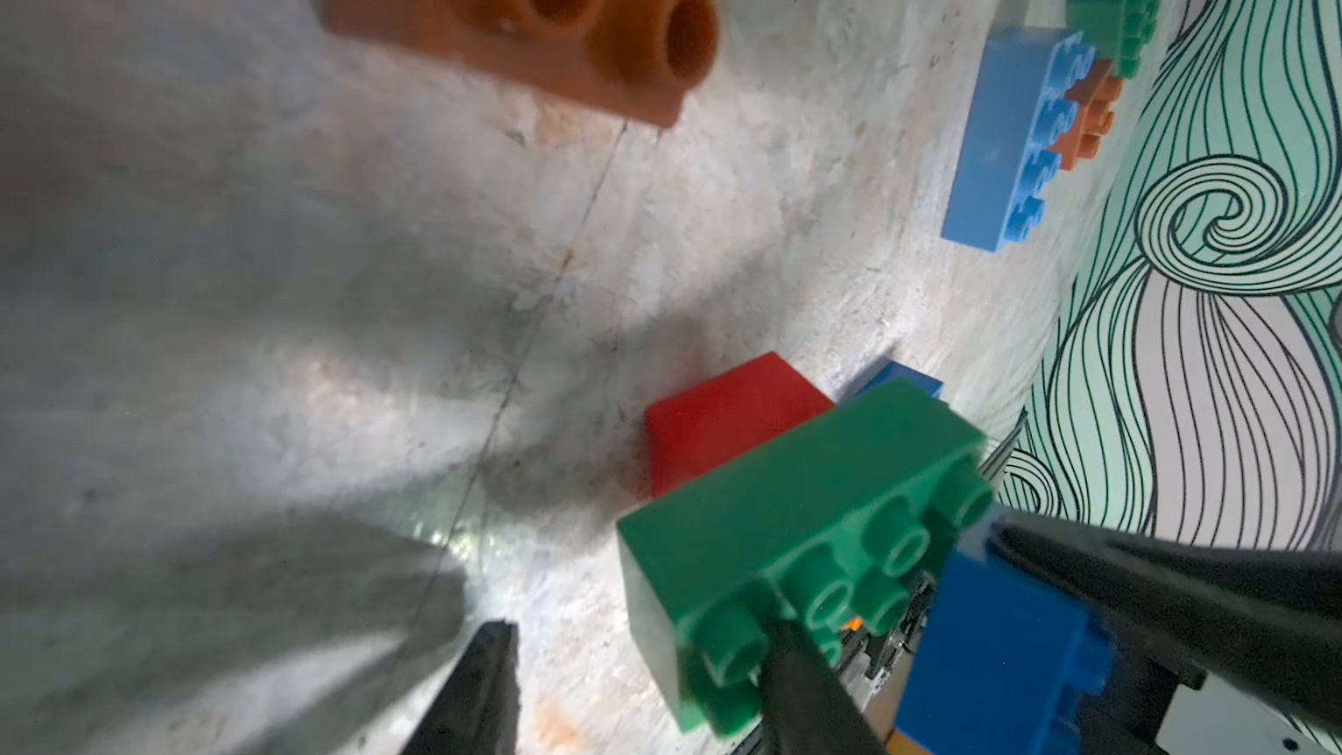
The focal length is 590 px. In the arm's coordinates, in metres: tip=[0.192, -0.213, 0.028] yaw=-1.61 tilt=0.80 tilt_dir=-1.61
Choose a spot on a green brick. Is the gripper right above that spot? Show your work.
Green brick: at (787, 508)
Going straight down, the gripper lands at: (634, 641)
Offset right in the image ≈ 0.024 m
Offset up in the image ≈ 0.017 m
Image right, in the arm's axes = (cos(yaw), sin(yaw)) = (cos(-1.61), sin(-1.61)) = (-0.039, -0.999)
Image up, in the arm's axes = (-sin(yaw), cos(yaw)) = (0.999, -0.039)
Move = offset right * image right + offset up * image up = 0.024 * (-0.039, -0.999) + 0.017 * (0.999, -0.039) = (0.016, -0.025) m
New position = tip + move = (0.192, -0.213) + (0.016, -0.025) = (0.208, -0.238) m
Length of the move = sqrt(0.016^2 + (-0.025)^2) = 0.030 m
Lined up (within 0.02 m)? 0.030 >= 0.02, so no
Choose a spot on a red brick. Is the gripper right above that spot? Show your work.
Red brick: at (722, 418)
Going straight down, the gripper lands at: (634, 641)
Offset right in the image ≈ 0.037 m
Offset up in the image ≈ 0.015 m
Image right, in the arm's axes = (cos(yaw), sin(yaw)) = (cos(-1.61), sin(-1.61)) = (-0.039, -0.999)
Image up, in the arm's axes = (-sin(yaw), cos(yaw)) = (0.999, -0.039)
Move = offset right * image right + offset up * image up = 0.037 * (-0.039, -0.999) + 0.015 * (0.999, -0.039) = (0.014, -0.038) m
New position = tip + move = (0.192, -0.213) + (0.014, -0.038) = (0.206, -0.251) m
Length of the move = sqrt(0.014^2 + (-0.038)^2) = 0.040 m
Lined up (within 0.02 m)? 0.040 >= 0.02, so no
